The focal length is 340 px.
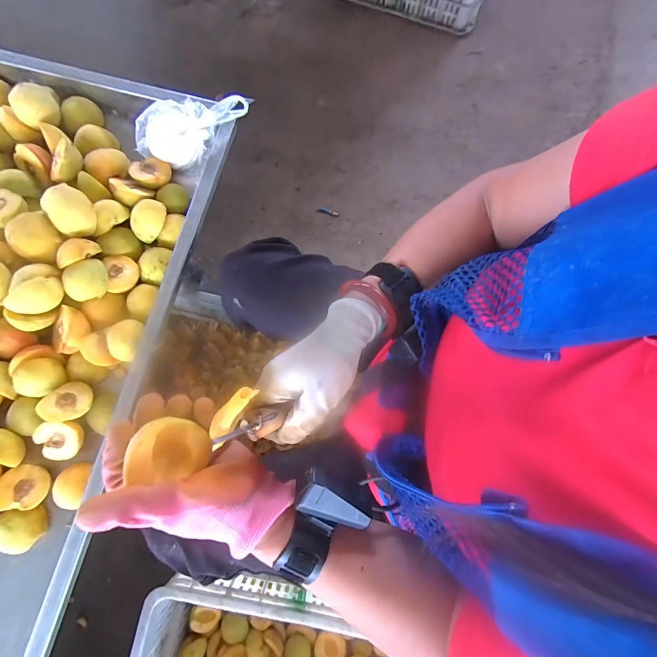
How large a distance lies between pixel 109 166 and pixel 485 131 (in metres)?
1.10

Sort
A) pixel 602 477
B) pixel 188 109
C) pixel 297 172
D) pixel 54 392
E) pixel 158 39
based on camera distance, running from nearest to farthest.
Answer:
1. pixel 602 477
2. pixel 54 392
3. pixel 188 109
4. pixel 297 172
5. pixel 158 39

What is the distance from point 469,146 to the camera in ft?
3.47

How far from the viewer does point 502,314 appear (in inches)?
9.09

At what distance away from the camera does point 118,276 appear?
50.3 cm

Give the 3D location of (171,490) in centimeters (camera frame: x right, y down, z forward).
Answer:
(-11.5, 11.9, 24.8)

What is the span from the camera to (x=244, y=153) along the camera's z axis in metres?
1.02

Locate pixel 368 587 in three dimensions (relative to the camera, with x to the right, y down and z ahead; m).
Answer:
(0.033, 0.216, 0.281)

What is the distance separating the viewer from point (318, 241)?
96.5 centimetres

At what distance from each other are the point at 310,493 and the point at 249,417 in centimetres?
7.9

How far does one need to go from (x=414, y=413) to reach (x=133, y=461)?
26.0 centimetres

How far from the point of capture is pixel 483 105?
1159mm

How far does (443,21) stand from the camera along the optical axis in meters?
1.26

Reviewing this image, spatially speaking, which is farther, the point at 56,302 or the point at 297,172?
the point at 297,172

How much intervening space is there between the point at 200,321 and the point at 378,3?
1.38 meters

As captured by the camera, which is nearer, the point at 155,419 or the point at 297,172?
the point at 155,419

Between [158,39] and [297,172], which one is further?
[158,39]

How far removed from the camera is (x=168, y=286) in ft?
1.65

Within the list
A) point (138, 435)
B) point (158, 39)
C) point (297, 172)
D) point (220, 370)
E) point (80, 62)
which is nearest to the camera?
point (138, 435)

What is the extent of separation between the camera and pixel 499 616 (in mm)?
185

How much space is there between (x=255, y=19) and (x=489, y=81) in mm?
845

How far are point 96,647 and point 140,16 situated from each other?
7.264ft

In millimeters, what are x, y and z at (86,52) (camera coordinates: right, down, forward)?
(-1148, -1312, 1605)
